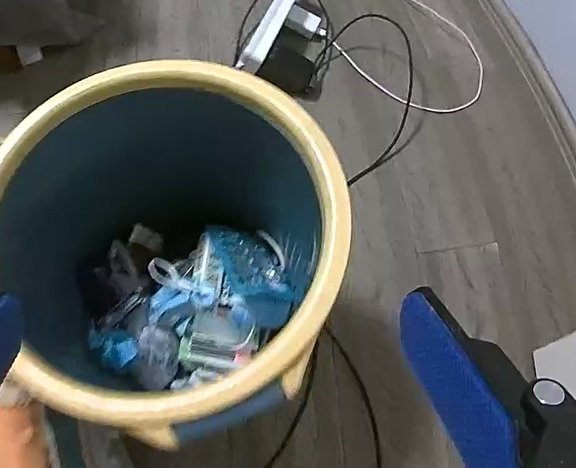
Q: Which is nearest the camera out of the spot at pixel (319, 392) and the spot at pixel (124, 397)?
[a] the spot at pixel (124, 397) [b] the spot at pixel (319, 392)
A: [a]
Q: Which is nearest the camera out of the spot at pixel (233, 4) and the spot at pixel (458, 260)?
[a] the spot at pixel (233, 4) [b] the spot at pixel (458, 260)
A: [b]
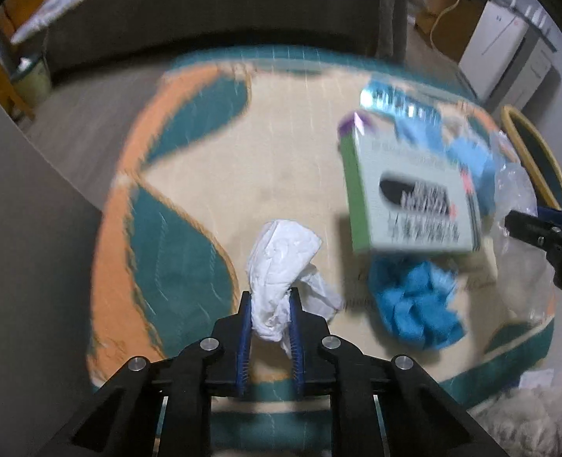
Q: Which is nearest the camera out of the crumpled white paper tissue at (283, 254) and the spot at pixel (117, 213)?
[a] the crumpled white paper tissue at (283, 254) [b] the spot at pixel (117, 213)
A: [a]
Q: Which is nearest the camera out of the spot at pixel (79, 271) and the spot at pixel (384, 314)?
[a] the spot at pixel (384, 314) [b] the spot at pixel (79, 271)
A: [a]
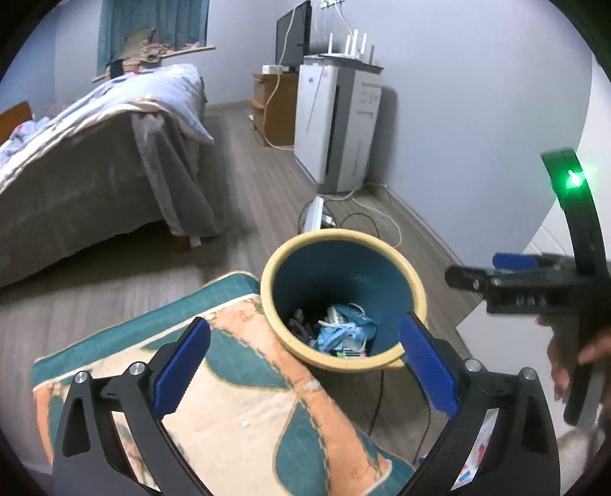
Q: Which is nearest the camera out of the spot at pixel (309, 188) and the white air purifier at (336, 126)?
[a] the white air purifier at (336, 126) [b] the spot at pixel (309, 188)
A: [a]
Q: Which is nearest the camera out of the spot at pixel (340, 361) and the spot at pixel (480, 322)?
[a] the spot at pixel (340, 361) [b] the spot at pixel (480, 322)
A: [a]
